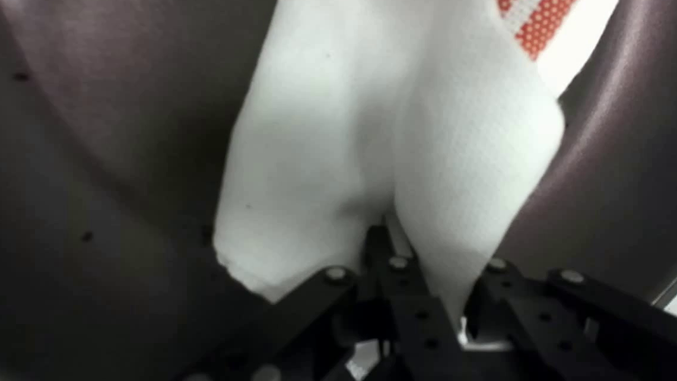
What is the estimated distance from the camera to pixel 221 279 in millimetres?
161

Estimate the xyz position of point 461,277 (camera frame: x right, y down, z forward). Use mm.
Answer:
(38, 27, 135)

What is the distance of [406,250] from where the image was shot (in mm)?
140

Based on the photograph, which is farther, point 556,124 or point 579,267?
point 579,267

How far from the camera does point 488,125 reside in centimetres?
11.9

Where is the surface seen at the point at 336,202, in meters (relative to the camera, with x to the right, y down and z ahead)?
(-0.001, 0.004, 0.152)

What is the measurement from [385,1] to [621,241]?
0.436 feet

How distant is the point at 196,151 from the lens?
0.488ft

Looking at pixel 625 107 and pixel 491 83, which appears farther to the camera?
pixel 625 107

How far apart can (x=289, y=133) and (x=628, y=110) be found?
0.499ft

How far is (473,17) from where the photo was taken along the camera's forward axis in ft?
0.387

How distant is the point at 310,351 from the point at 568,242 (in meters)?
0.135

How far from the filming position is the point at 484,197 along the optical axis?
123mm

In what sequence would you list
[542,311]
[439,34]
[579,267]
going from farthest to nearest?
1. [579,267]
2. [439,34]
3. [542,311]

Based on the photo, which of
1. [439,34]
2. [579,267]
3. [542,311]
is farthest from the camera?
[579,267]

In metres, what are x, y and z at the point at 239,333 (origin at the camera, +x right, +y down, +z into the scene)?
(-0.022, 0.032, 0.095)

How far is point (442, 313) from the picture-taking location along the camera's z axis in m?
0.099

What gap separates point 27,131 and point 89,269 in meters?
0.044

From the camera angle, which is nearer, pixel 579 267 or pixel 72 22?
pixel 72 22

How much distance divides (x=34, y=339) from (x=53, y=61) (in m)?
0.079

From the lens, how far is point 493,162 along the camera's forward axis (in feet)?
0.396

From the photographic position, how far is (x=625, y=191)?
18.4cm

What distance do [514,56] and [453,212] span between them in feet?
0.149
